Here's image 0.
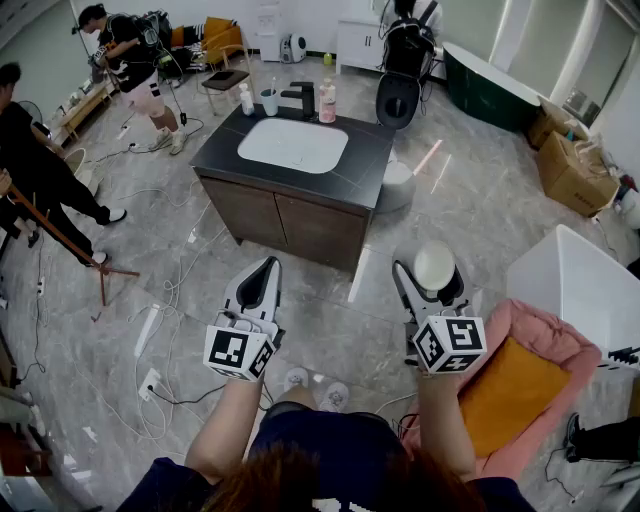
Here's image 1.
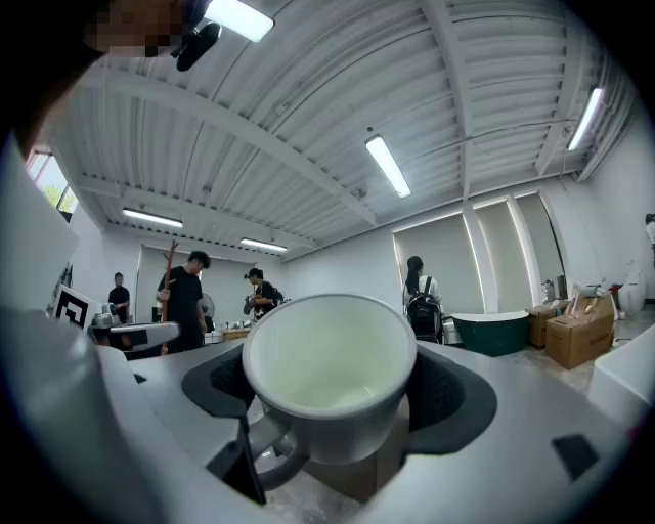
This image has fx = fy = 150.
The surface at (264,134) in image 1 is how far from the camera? approximately 4.8ft
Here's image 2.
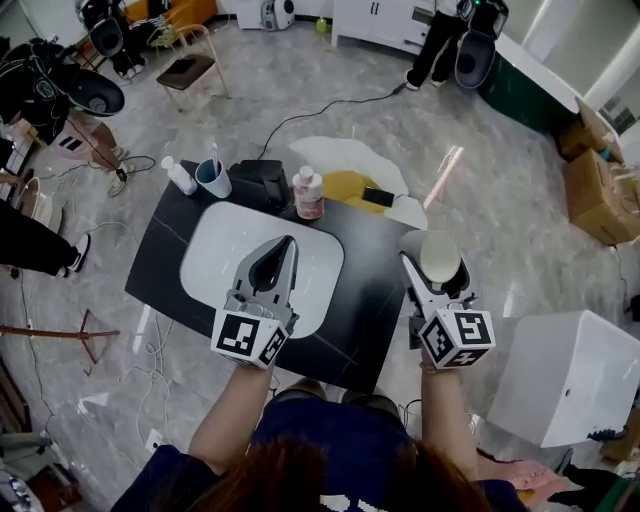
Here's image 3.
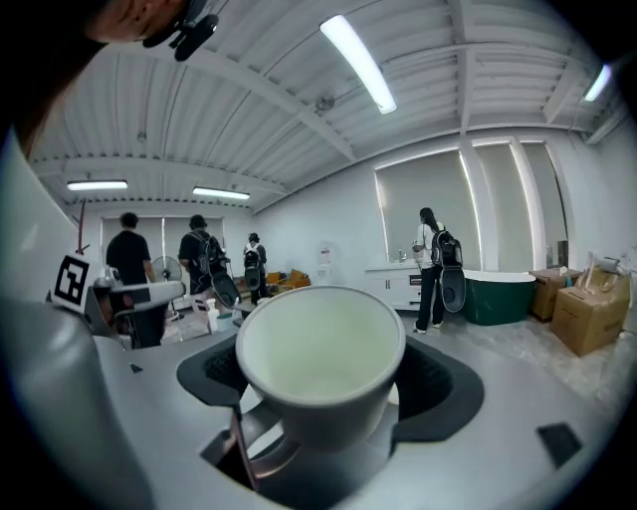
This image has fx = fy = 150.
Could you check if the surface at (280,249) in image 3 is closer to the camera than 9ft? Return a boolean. false
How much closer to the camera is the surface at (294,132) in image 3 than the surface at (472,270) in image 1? 1.6ft
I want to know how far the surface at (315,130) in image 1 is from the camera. approximately 5.2ft
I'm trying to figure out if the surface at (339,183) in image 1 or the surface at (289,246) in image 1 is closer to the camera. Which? the surface at (339,183) in image 1
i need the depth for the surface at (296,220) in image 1 approximately 12.1ft
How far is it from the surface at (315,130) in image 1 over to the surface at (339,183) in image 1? approximately 3.5ft
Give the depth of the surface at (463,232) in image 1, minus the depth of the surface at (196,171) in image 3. 1.7ft
